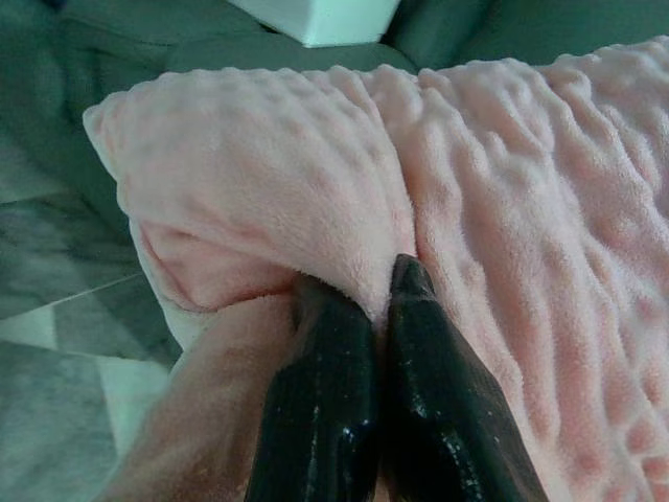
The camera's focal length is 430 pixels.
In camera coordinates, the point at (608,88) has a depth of 14.8 cm.
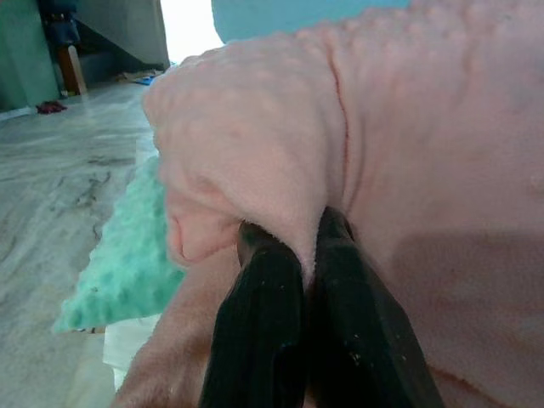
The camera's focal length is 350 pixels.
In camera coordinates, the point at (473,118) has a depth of 10.8 cm.
